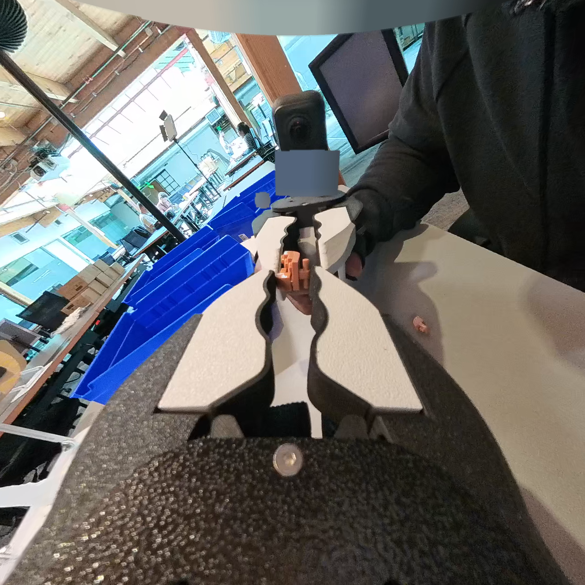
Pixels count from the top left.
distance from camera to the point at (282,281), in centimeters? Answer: ~13.2 centimeters
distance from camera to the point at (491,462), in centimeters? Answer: ~5.2 centimeters
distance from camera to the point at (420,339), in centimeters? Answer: ~22.8 centimeters
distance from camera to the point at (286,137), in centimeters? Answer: ~21.6 centimeters
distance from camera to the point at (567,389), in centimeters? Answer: ~15.3 centimeters
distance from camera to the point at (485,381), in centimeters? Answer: ~17.9 centimeters
